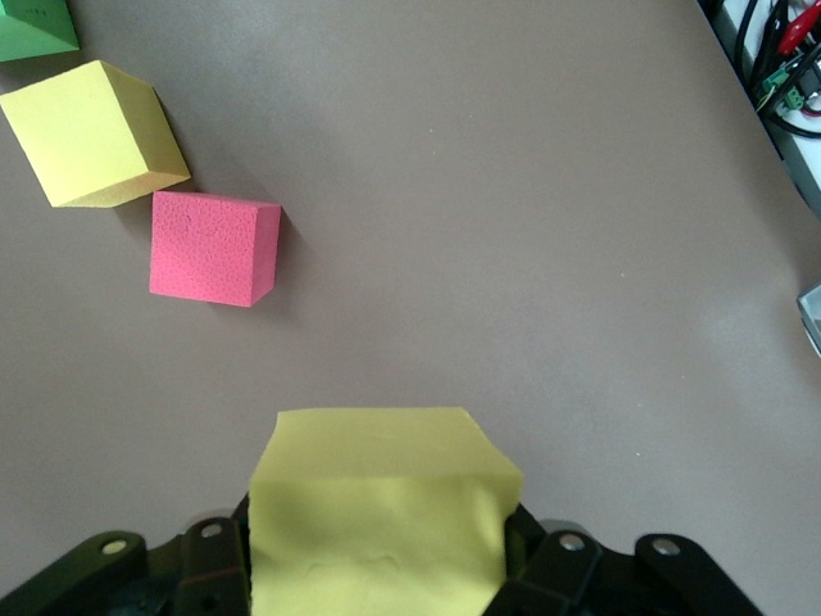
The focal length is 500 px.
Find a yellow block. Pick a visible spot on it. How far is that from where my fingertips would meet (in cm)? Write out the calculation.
Where the fingertips would meet: at (383, 501), depth ≈ 16.4 cm
Yellow block: at (93, 131), depth ≈ 27.2 cm
Forward = object depth − fingertip depth = 27.2 − 16.4 = 10.8 cm
Right of the fingertips ≈ -16.7 cm
Down from the fingertips ≈ -16.3 cm
Distance = √(forward² + right² + down²) = √(10.8² + (-16.7)² + (-16.3)²) = 25.7 cm
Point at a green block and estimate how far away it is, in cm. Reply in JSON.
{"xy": [35, 26], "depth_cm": 27.8}
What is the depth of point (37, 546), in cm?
39.5
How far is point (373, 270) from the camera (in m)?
0.359
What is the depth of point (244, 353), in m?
0.367
